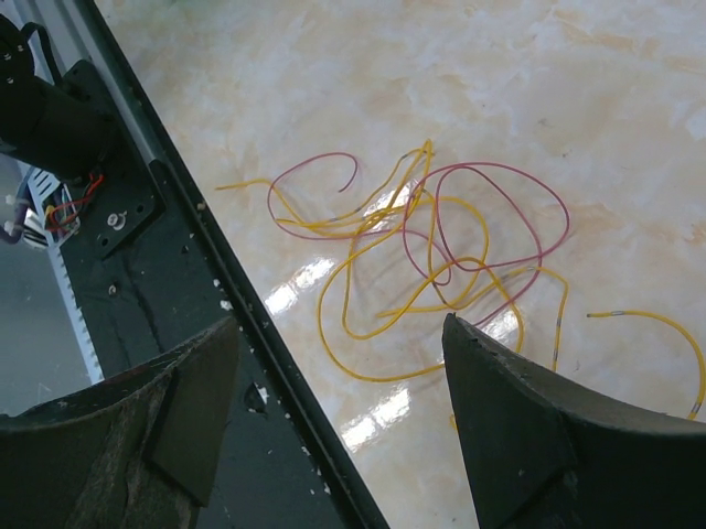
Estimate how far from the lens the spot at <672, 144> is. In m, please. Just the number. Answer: 0.210
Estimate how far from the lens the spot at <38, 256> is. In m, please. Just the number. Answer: 0.368
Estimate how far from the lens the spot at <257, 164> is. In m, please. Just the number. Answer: 0.305
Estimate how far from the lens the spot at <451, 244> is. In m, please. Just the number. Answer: 0.242
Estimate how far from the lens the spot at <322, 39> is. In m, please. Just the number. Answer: 0.306
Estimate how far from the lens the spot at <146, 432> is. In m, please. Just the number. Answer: 0.079
